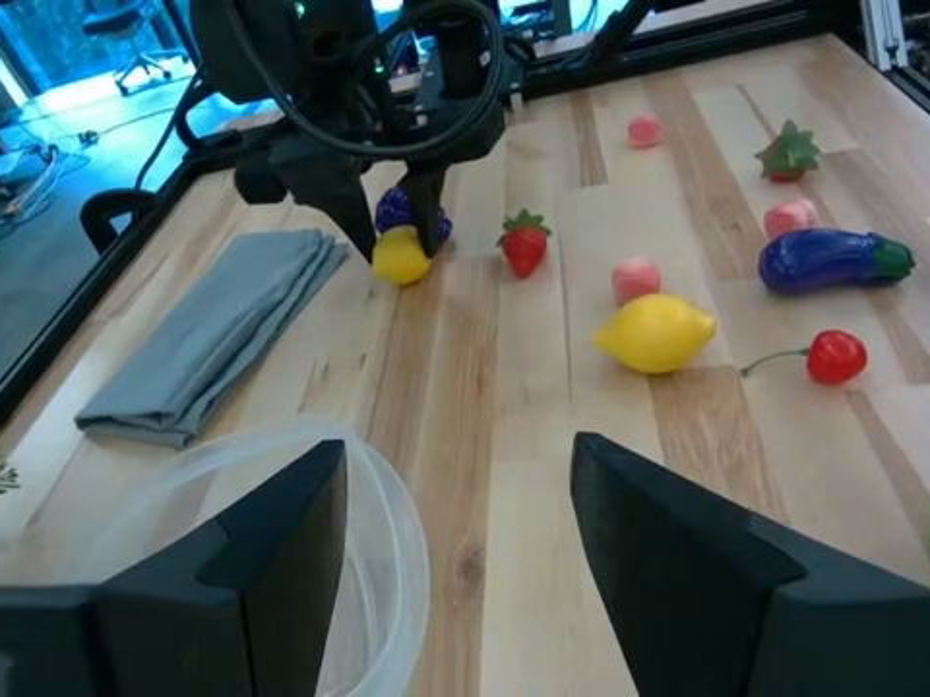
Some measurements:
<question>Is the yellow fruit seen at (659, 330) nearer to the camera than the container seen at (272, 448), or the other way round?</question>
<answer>The yellow fruit sits closer.</answer>
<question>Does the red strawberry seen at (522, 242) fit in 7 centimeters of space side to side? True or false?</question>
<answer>True</answer>
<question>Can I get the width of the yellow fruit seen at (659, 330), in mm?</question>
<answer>47 millimeters or so.</answer>
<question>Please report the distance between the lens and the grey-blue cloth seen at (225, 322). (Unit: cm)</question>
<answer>Roughly 49.1 centimeters from the viewpoint.</answer>
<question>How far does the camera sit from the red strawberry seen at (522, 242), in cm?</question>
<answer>Estimated at 45.0 centimeters.</answer>
